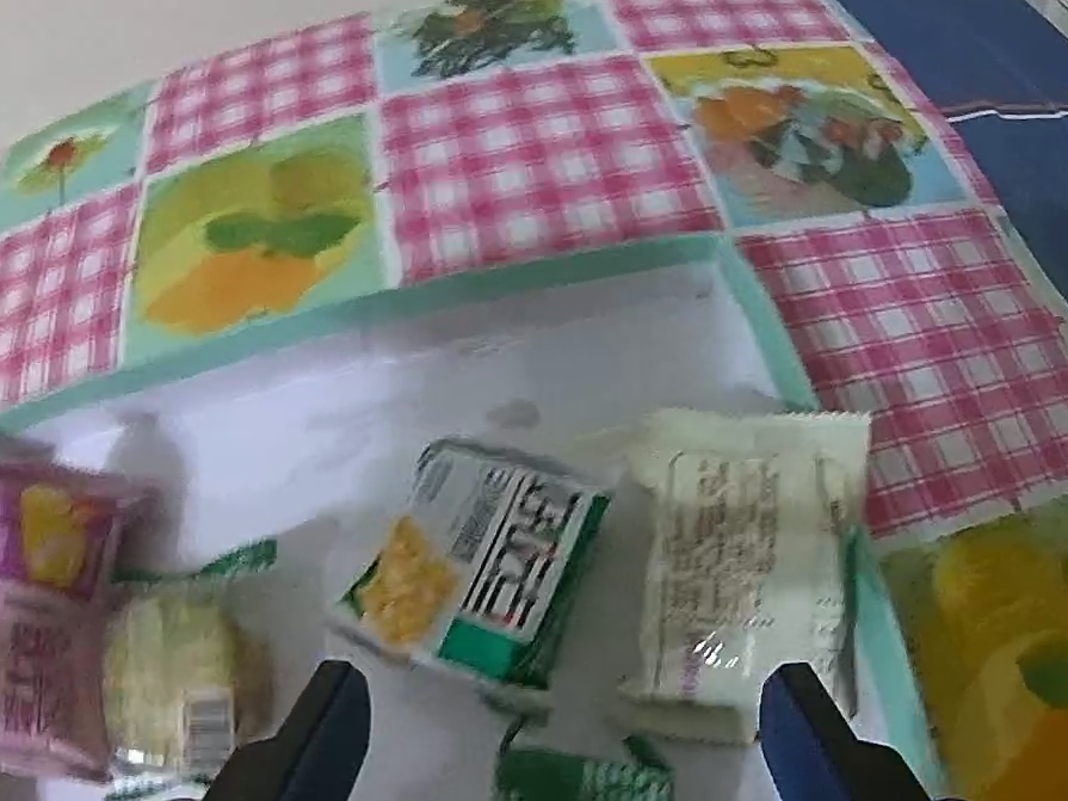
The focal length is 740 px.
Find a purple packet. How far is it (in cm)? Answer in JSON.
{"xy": [30, 641], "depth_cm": 17.3}
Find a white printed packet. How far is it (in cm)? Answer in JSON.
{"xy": [753, 501], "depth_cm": 17.6}
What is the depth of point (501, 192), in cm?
27.1
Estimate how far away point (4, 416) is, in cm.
22.1
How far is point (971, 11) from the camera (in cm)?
33.7
